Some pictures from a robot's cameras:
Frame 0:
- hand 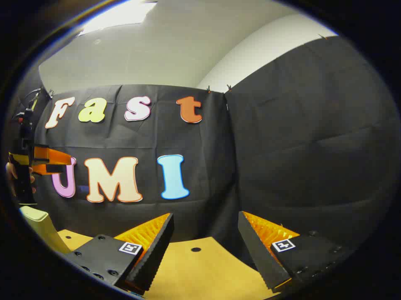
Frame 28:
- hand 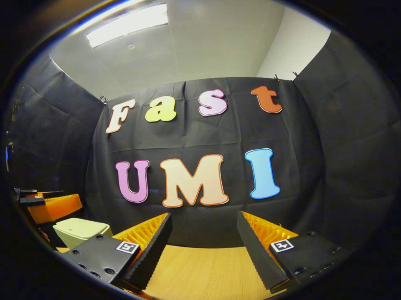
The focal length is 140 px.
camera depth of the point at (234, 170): 0.66m
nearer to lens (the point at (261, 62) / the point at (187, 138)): the point at (187, 138)
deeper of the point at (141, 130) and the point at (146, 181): the point at (141, 130)
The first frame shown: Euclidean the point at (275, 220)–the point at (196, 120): 1.06m
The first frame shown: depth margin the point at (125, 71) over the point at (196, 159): 0.88m
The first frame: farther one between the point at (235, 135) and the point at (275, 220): the point at (235, 135)
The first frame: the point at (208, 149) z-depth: 1.03m
